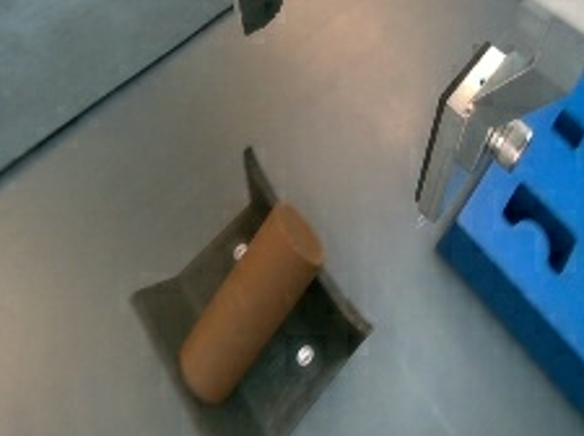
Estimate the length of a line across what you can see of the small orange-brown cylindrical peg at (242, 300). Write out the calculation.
Real size ≈ 4.1 cm
Endpoints: (220, 285), (278, 325)
Apparent size = √((278 - 220)² + (325 - 285)²) = 70 px
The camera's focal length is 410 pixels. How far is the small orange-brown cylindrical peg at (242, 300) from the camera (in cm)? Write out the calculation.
Depth = focal length × real size / apparent size = 410 × 4.1 / 70 = 24.0 cm
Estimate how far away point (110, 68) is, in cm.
35.4
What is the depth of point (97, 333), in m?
0.295
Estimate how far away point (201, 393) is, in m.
0.252
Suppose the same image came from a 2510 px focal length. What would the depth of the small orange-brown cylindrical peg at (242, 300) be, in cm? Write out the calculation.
Depth = focal length × real size / apparent size = 2510 × 4.1 / 70 = 147.0 cm
